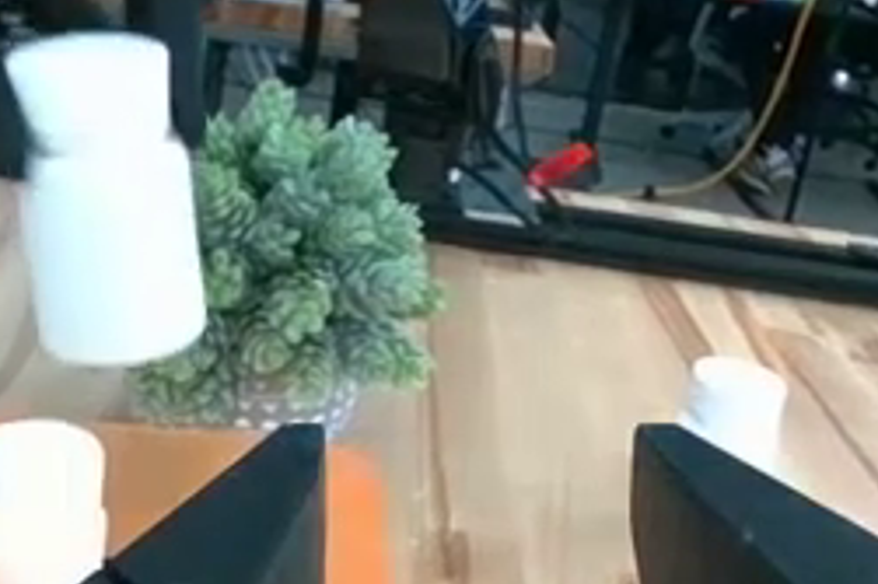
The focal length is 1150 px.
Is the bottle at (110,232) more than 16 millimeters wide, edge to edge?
Yes.
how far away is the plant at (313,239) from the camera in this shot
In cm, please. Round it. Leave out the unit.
40
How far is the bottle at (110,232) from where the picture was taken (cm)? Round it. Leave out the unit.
26
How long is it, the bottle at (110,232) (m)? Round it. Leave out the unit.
0.08
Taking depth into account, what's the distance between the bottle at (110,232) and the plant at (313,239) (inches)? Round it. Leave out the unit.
6
